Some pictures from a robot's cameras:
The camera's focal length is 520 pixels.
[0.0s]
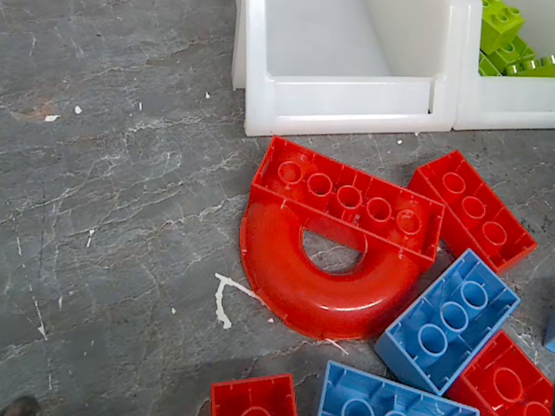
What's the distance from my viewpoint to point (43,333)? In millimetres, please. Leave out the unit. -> 233
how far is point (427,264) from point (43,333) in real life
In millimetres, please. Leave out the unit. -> 173
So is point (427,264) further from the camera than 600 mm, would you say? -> No.
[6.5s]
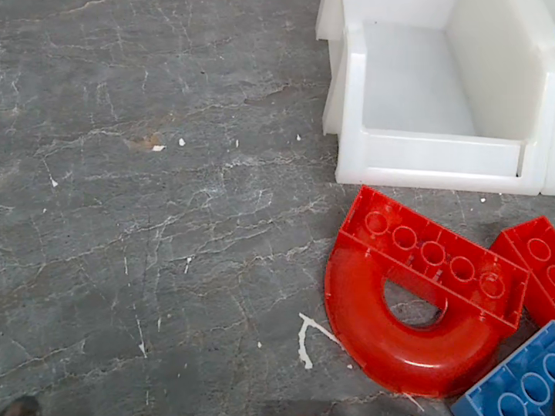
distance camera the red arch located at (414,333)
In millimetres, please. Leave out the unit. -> 257
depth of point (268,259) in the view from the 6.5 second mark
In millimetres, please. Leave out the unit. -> 283
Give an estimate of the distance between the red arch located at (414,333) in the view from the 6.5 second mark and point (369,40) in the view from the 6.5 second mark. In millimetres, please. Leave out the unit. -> 221
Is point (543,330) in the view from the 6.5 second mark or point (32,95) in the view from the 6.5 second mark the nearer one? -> point (543,330) in the view from the 6.5 second mark
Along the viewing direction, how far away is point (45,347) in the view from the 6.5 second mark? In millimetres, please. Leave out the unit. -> 248
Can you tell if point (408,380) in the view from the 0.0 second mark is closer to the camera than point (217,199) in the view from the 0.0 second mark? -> Yes.
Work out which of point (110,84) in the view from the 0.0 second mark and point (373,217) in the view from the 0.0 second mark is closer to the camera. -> point (373,217) in the view from the 0.0 second mark
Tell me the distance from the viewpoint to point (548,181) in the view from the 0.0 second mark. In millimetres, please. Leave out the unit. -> 317
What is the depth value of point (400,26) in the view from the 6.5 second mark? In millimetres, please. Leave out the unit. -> 400
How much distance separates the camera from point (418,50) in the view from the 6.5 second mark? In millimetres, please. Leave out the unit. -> 386
